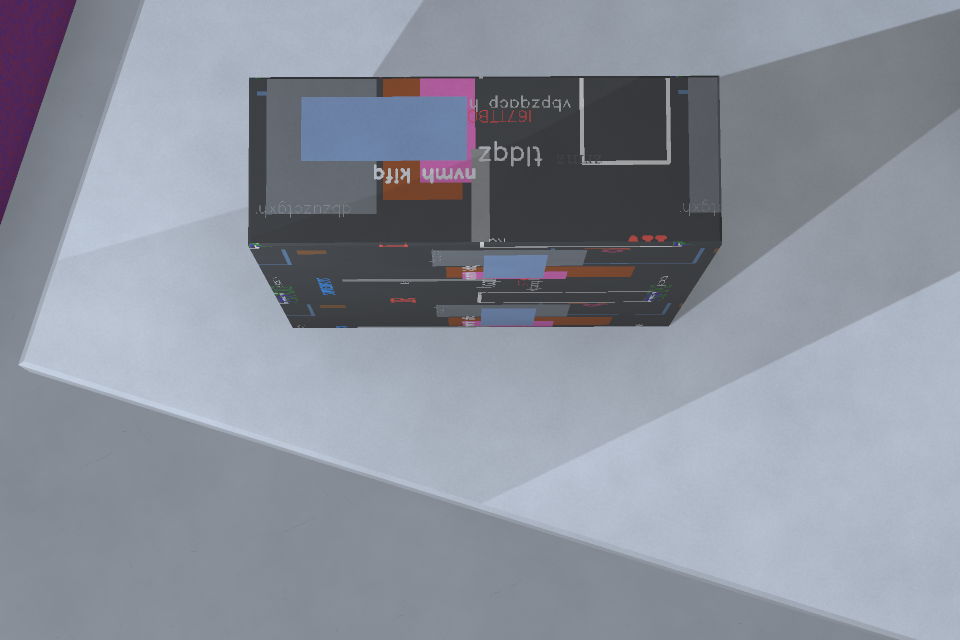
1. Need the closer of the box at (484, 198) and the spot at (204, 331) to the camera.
The box at (484, 198)
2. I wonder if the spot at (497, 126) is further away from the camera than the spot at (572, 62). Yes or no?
No
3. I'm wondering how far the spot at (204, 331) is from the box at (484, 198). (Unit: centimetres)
24.0 cm
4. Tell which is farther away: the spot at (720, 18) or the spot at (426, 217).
The spot at (720, 18)
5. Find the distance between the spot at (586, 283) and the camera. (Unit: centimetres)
89.1 cm
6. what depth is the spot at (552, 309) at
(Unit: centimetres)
96.0 cm
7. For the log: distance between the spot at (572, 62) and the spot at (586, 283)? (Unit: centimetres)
16.4 cm
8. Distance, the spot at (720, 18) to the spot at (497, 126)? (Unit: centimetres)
24.8 cm
